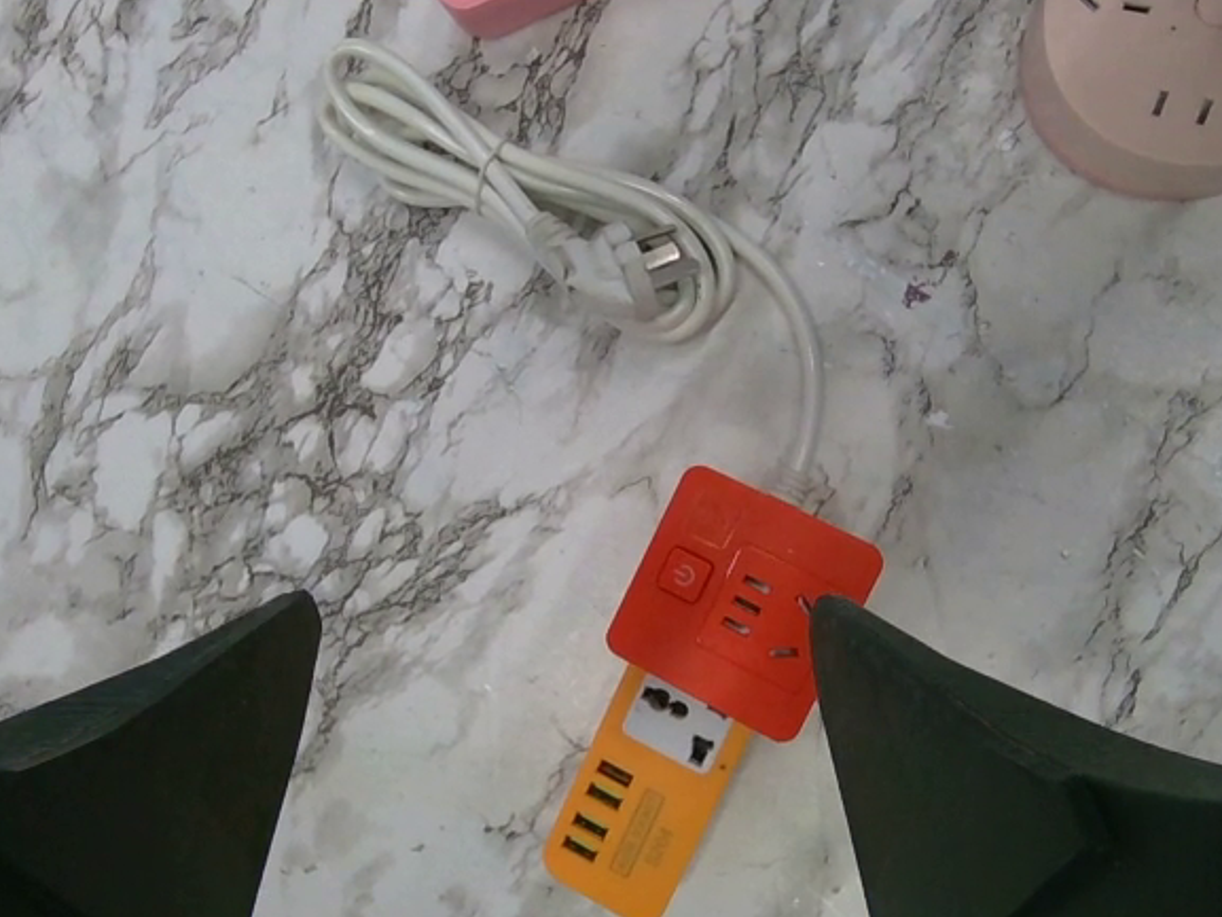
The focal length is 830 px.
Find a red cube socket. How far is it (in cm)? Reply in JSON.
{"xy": [712, 615], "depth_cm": 22.8}
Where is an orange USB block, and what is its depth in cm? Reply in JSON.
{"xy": [666, 752], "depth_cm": 29.2}
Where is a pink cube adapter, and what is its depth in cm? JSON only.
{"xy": [505, 20], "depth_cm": 32.8}
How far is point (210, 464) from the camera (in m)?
0.374
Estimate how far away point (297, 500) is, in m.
0.363
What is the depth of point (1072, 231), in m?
0.288
